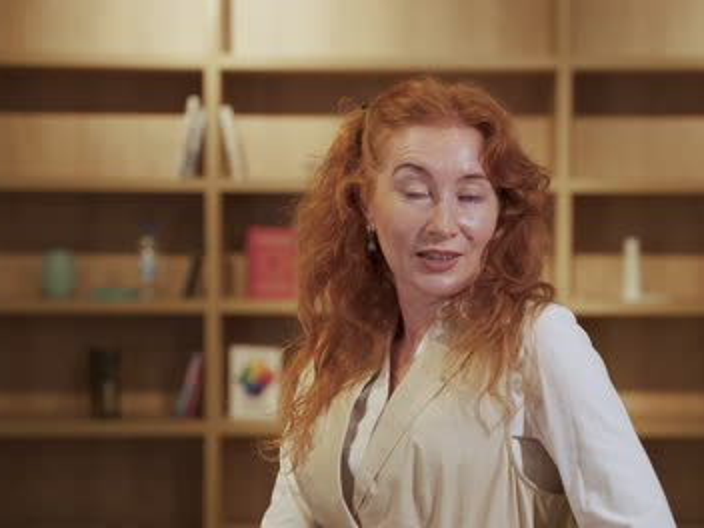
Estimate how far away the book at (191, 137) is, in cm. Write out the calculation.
Edges: (197, 94), (190, 178)
Physical size ≈ 26.1 cm
Size in pixels = √((197 - 190)² + (178 - 94)²) = 84 px
Focal length ≈ 1020 px
Distance from the camera = focal length · physical size / size in pixels = 1020 · 26.1 / 84 = 316.9 cm
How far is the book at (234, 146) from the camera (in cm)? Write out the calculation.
Edges: (223, 104), (239, 180)
Physical size ≈ 24.3 cm
Size in pixels = √((239 - 223)² + (180 - 104)²) = 78 px
Distance from the camera = focal length · physical size / size in pixels = 1020 · 24.3 / 78 = 317.8 cm
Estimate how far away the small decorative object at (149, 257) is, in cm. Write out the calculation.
Edges: (148, 225), (148, 298)
Physical size ≈ 23.8 cm
Size in pixels = 298 - 225 = 73 px
Distance from the camera = focal length · physical size / size in pixels = 1020 · 23.8 / 73 = 332.5 cm
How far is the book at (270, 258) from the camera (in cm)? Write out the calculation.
Edges: (270, 226), (270, 300)
Physical size ≈ 23.5 cm
Size in pixels = 300 - 226 = 74 px
Distance from the camera = focal length · physical size / size in pixels = 1020 · 23.5 / 74 = 323.9 cm
